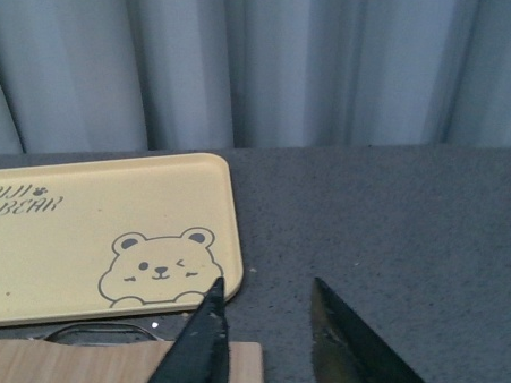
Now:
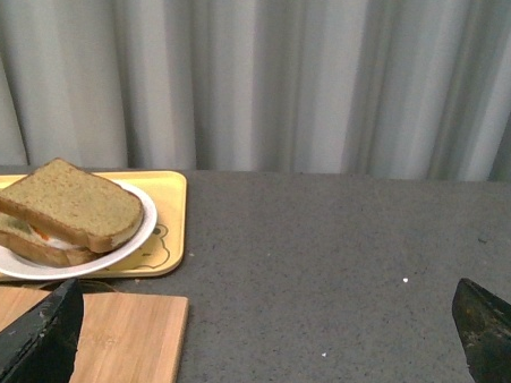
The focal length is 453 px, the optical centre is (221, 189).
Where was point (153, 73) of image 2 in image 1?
[177, 25]
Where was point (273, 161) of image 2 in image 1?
[330, 133]
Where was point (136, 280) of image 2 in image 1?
[184, 314]
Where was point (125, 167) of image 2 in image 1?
[145, 149]
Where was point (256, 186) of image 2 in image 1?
[316, 167]
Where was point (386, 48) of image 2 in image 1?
out of view
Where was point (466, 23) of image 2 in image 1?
out of view
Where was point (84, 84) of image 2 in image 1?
[88, 45]
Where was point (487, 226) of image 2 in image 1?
out of view
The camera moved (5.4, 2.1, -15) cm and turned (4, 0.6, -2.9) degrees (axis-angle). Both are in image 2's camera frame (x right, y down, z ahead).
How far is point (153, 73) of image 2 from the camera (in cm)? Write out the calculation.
Same point in image 1: (177, 25)
Lens distortion: small
Without the rotation = (177, 25) rotated by (-4, -0.6, 2.9) degrees = (181, 58)
Disparity in x = 181 − 153 = 28 px
Pixels from centre = 181 − 221 = -40 px
Depth = (focal length × move right − pixels from centre × move ahead) ÷ disparity = (453 × 5.4 − (-40) × (-15)) ÷ 28 = (2446.2 − 600) ÷ 28 = 1846.2 ÷ 28 = 65.9 cm
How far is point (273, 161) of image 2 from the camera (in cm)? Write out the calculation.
Same point in image 1: (330, 133)
Lens distortion: small
Without the rotation = (330, 133) rotated by (-4, -0.6, 2.9) degrees = (326, 170)
Disparity in x = 326 − 273 = 53 px
Pixels from centre = 326 − 221 = 105 px
Depth = (focal length × move right − pixels from centre × move ahead) ÷ disparity = (453 × 5.4 − 105 × (-15)) ÷ 53 = (2446.2 − (-1575)) ÷ 53 = 4021.2 ÷ 53 = 75.9 cm
